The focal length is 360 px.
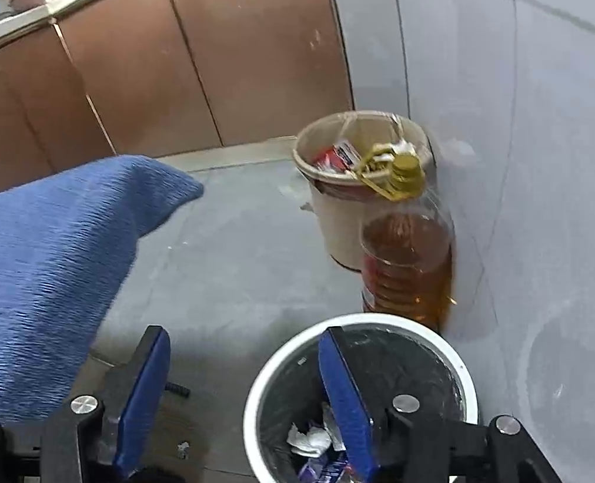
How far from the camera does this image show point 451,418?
0.34 metres

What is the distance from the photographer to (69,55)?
0.95m

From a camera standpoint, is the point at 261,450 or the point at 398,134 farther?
the point at 398,134

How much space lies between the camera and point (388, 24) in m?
0.72

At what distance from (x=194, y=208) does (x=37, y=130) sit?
579mm

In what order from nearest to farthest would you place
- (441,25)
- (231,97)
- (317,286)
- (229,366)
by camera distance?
(441,25) < (229,366) < (317,286) < (231,97)

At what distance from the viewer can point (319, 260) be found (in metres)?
0.87

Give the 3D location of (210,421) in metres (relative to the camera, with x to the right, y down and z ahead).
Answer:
(-0.155, 0.340, 0.608)

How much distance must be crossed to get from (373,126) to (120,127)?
91.3cm

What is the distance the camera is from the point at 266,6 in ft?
2.80

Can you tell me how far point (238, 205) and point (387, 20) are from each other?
0.69m

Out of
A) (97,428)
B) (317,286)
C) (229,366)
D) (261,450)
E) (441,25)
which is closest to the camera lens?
(97,428)

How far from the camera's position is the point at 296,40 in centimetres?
92.5

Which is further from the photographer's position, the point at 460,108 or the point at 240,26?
the point at 240,26

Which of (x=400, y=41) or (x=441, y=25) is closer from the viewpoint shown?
(x=441, y=25)

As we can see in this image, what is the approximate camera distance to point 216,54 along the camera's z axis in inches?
38.13

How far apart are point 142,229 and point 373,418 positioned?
0.40 metres

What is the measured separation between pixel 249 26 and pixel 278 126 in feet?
1.13

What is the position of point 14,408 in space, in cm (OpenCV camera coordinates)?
(-20.0, 12.4, 18.1)

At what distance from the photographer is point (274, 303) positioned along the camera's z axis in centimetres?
79.8

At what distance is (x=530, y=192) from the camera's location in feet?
0.84

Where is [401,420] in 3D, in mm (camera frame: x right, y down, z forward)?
(24, 38, 70)

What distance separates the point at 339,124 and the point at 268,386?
0.60m
